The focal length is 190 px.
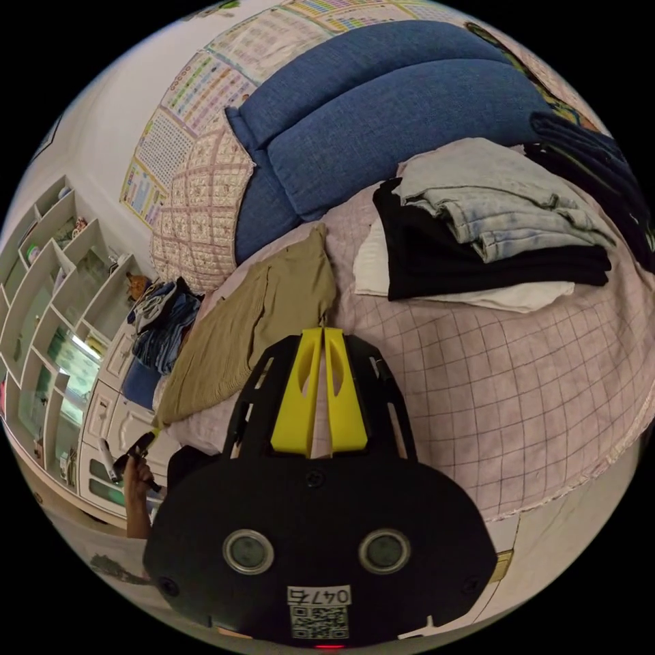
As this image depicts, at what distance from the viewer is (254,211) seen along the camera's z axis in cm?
95.8

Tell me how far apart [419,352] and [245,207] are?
119.8 cm

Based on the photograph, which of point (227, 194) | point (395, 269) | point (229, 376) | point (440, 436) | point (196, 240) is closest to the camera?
point (440, 436)

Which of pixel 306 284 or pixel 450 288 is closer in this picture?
pixel 450 288

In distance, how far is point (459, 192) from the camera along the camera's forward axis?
0.28m

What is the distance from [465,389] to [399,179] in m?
0.74

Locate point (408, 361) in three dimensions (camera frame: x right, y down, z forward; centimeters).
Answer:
(12.5, 4.3, 28.9)

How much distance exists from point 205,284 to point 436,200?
5.554 feet

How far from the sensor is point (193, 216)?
1010 millimetres

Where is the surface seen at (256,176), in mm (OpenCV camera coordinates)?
(-416, -905, 840)

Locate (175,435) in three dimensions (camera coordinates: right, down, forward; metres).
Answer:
(-0.701, 0.459, 0.636)

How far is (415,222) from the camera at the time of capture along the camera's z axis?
0.26 m

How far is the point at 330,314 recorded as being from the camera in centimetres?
45.4

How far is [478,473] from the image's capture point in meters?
0.16

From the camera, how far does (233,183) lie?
0.84 metres

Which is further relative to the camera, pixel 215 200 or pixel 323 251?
pixel 215 200

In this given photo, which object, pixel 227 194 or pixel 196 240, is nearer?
pixel 227 194

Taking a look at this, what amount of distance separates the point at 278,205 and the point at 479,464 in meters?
1.30

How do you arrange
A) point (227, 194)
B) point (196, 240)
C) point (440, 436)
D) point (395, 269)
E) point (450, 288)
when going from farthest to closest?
point (196, 240)
point (227, 194)
point (395, 269)
point (450, 288)
point (440, 436)

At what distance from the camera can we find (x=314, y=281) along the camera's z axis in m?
0.53

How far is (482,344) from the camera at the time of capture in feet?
0.72

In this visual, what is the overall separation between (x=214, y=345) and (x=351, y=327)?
68.7 centimetres

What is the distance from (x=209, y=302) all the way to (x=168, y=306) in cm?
41.1
